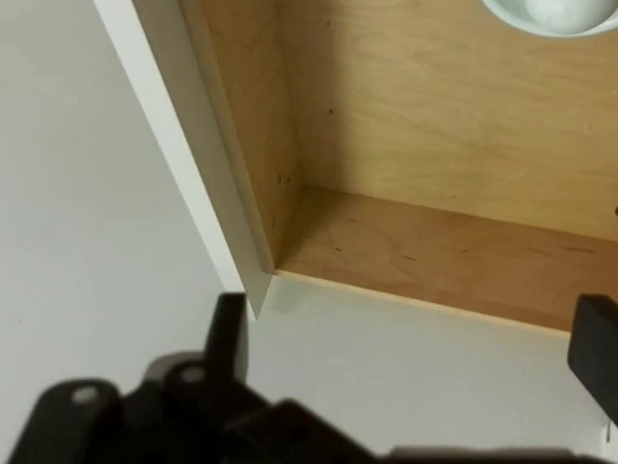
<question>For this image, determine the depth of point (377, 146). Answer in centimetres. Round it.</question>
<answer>47 centimetres.</answer>
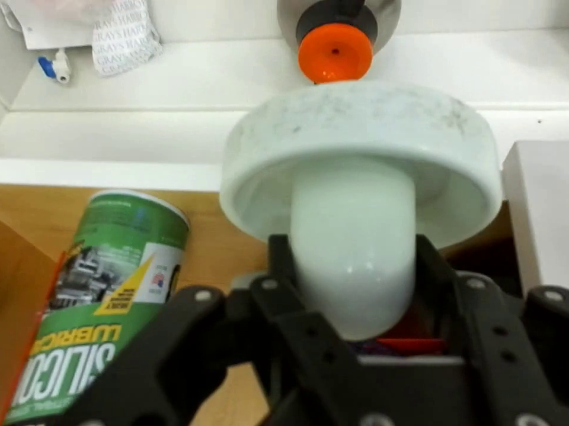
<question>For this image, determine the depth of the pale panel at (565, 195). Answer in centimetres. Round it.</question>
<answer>21 centimetres.</answer>
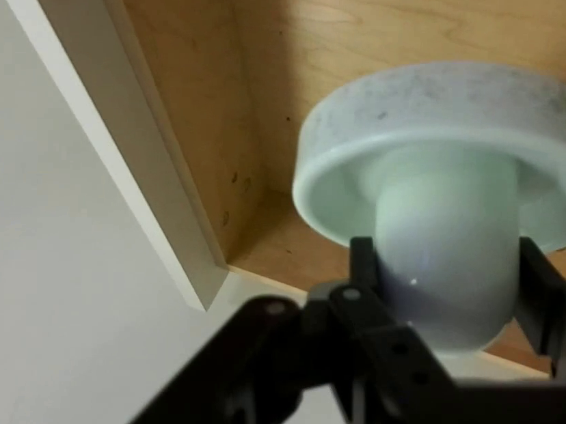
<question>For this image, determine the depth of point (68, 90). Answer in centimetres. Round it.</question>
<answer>27 centimetres.</answer>
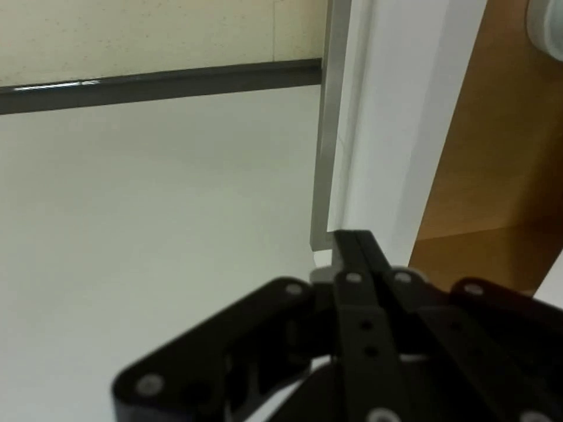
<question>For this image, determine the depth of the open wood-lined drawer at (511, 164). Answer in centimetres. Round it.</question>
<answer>43 centimetres.</answer>
